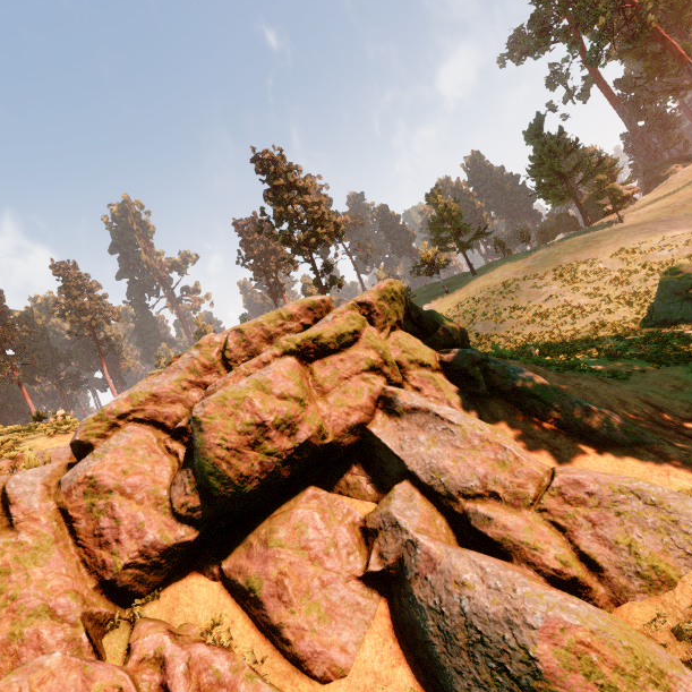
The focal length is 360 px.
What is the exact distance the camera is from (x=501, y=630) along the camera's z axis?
3628mm

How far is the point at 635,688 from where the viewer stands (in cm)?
319

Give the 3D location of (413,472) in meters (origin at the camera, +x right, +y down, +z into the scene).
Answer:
(1.08, 2.02, 5.82)

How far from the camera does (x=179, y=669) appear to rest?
408cm

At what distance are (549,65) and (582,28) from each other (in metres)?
17.5

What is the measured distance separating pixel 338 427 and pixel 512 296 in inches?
1229

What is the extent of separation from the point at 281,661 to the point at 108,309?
82.7 metres

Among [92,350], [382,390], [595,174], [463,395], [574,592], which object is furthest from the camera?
[92,350]

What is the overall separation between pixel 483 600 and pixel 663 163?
7479cm

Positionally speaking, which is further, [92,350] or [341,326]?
[92,350]

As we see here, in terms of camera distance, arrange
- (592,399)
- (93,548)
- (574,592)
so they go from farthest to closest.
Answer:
(592,399)
(93,548)
(574,592)

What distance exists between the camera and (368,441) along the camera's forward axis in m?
6.68

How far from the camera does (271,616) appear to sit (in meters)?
4.71

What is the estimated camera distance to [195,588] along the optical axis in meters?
5.27

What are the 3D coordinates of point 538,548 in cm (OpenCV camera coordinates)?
(228, 240, 435)

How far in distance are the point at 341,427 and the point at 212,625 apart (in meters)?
3.19

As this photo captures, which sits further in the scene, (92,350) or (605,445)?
(92,350)

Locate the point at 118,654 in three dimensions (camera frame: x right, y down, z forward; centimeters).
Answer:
(-284, 384, 458)

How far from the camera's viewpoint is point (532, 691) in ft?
11.0

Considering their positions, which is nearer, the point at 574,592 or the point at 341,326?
the point at 574,592

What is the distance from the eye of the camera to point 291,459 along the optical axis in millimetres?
5634

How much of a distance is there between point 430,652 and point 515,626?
42.0 inches

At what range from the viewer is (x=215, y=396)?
5599mm
